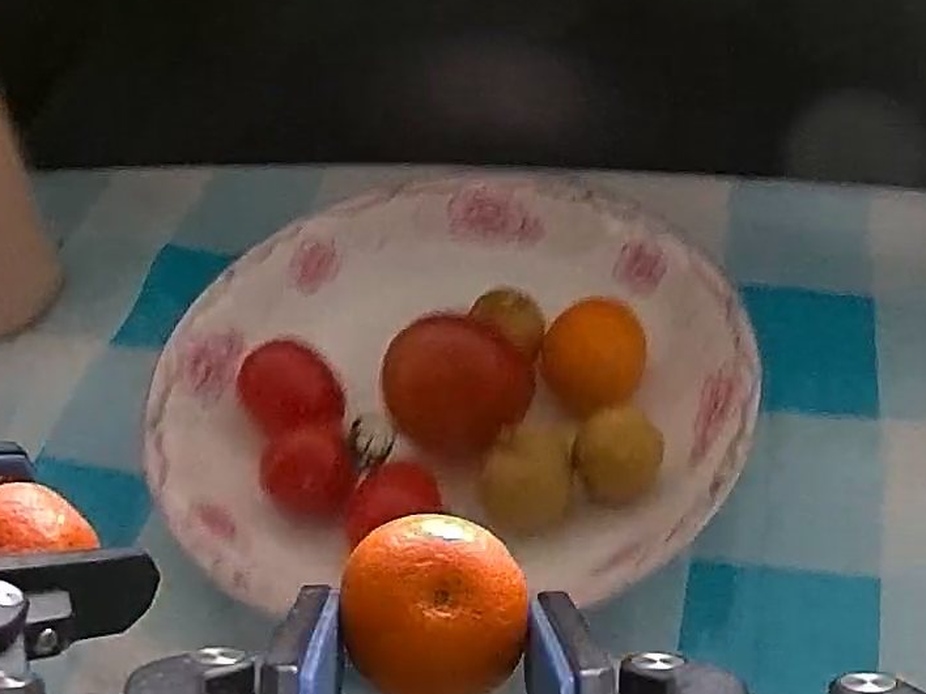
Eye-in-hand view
Can the hand, opened 2.1 centimeters, get around the larger tomato @ column 455, row 384? (Y/N) -> N.
Not the pixel distance, the real one: how far is the larger tomato @ column 455, row 384 from the orange fruit @ column 433, row 597? -> 13.5 centimeters.
